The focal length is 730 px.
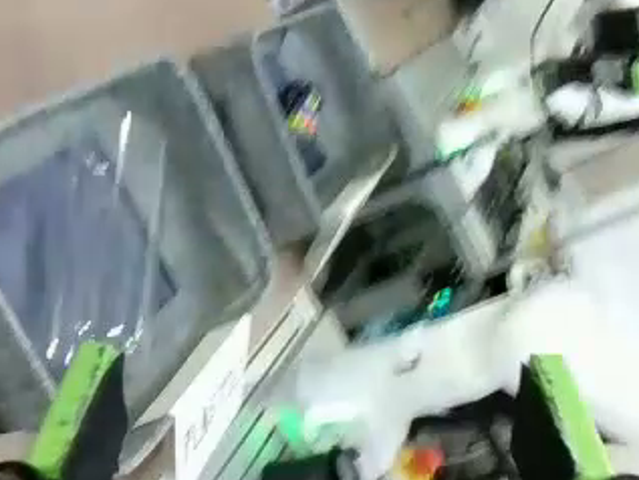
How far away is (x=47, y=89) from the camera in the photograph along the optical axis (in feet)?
1.770

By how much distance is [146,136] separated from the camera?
56.4cm

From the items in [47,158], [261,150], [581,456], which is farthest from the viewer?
[261,150]

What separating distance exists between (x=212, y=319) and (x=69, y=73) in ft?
0.780

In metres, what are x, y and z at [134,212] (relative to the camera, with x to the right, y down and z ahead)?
(-0.150, -0.021, 0.574)

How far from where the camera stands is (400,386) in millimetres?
813

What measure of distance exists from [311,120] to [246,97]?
206 millimetres

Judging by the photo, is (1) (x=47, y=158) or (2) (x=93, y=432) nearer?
(2) (x=93, y=432)

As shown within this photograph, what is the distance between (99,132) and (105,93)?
0.128 feet

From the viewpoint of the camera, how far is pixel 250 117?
2.226 ft

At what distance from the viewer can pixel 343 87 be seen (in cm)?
91.2

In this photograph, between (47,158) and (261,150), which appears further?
(261,150)

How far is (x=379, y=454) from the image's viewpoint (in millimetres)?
838

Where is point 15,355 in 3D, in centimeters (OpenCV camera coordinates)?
(-15.7, 6.1, 35.1)

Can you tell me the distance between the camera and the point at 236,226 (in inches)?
23.20

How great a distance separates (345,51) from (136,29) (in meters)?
0.308

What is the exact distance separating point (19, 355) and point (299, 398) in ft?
1.748

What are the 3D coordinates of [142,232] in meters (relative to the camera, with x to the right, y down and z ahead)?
(-0.144, -0.005, 0.577)

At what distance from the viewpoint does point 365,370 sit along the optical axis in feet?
2.729

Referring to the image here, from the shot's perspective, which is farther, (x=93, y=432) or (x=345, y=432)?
(x=345, y=432)

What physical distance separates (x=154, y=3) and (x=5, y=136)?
34.4 cm

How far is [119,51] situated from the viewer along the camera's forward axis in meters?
0.641

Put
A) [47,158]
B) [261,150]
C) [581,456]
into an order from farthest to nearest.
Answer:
[261,150], [47,158], [581,456]
